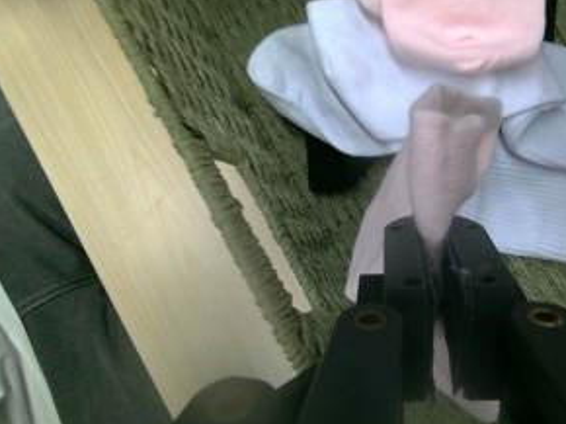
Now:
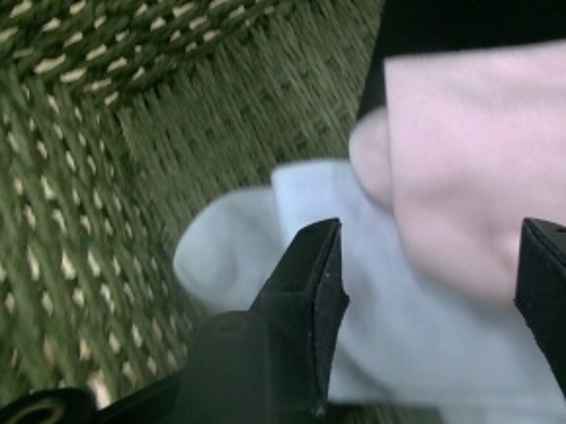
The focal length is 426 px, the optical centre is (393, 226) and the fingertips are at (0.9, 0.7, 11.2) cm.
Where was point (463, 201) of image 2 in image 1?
[423, 2]
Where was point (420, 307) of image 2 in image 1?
[401, 85]
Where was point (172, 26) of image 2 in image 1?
out of view
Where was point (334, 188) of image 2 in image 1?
[345, 12]
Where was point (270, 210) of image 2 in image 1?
[306, 35]
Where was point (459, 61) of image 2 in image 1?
out of view
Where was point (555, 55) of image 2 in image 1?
out of view
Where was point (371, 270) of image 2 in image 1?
[370, 64]
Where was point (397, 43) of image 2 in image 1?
out of view
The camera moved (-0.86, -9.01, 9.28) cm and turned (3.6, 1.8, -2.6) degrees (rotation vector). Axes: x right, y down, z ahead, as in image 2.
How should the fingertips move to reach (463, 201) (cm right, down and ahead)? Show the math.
In image 1: (423, 2)
Lens distortion: small
With the camera's turn undone = (423, 2) rotated by (-3.6, -1.8, 2.6) degrees = (418, 37)
Disparity in y = 37 - 201 = -164 px
Pixels from centre = 37 - 226 = -189 px
Depth = (focal length * move down - pixels from centre * move ahead) / disparity = (426 * (-9.01) - (-189) * 9.28) / (-164) = (-3838.26 - (-1753.92)) / (-164) = -2084.34 / (-164) = 12.7 cm
Right of the camera = (x - centre x) * depth / focal length = (463 - 393) * 12.7 / 426 = 2.1 cm
Down from the camera = (y - centre y) * depth / focal length = (201 - 226) * 12.7 / 426 = -0.7 cm
From the fingertips = (right, down, depth) - fingertips = (2.1, -0.7, 12.7) - (0.9, 0.7, 11.2) = (1.2, -1.4, 1.5) cm
Is that point where the fingertips would close? no
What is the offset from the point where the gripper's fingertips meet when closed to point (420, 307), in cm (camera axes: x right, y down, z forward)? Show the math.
In image 1: (401, 85)
Lens distortion: small
With the camera's turn undone = (401, 85) rotated by (-3.6, -1.8, 2.6) degrees = (393, 114)
Disparity in y = 114 - 307 = -193 px
Pixels from centre = 114 - 226 = -112 px
Depth = (focal length * move down - pixels from centre * move ahead) / disparity = (426 * (-9.01) - (-112) * 9.28) / (-193) = (-3838.26 - (-1039.36)) / (-193) = -2798.9 / (-193) = 14.5 cm
Right of the camera = (x - centre x) * depth / focal length = (420 - 393) * 14.5 / 426 = 0.9 cm
Down from the camera = (y - centre y) * depth / focal length = (307 - 226) * 14.5 / 426 = 2.8 cm
From the fingertips = (right, down, depth) - fingertips = (0.9, 2.8, 14.5) - (0.9, 0.7, 11.2) = (0.0, 2.1, 3.3) cm
Is that point where the fingertips would close? no
